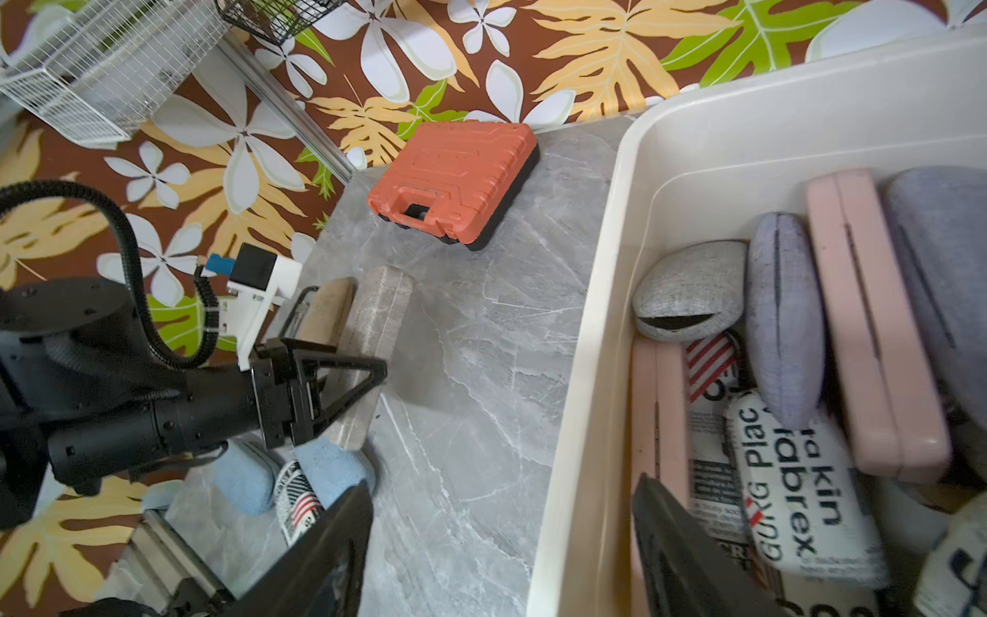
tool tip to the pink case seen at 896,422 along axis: 6 centimetres
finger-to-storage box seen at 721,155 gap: 26 centimetres
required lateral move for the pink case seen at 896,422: Right
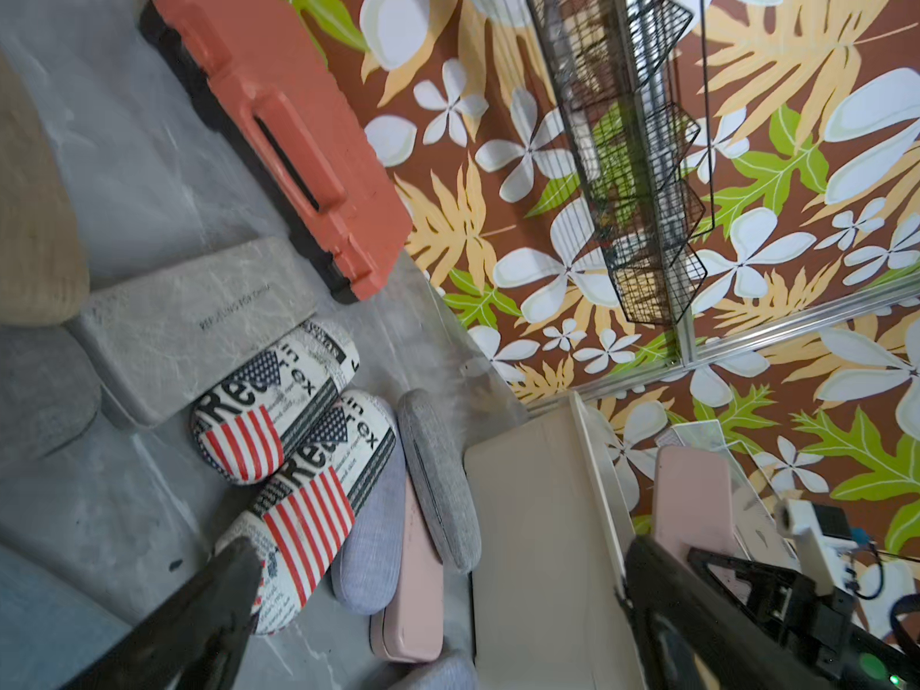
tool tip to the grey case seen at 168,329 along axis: 12 centimetres
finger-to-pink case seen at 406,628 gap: 25 centimetres
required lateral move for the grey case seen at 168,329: Left
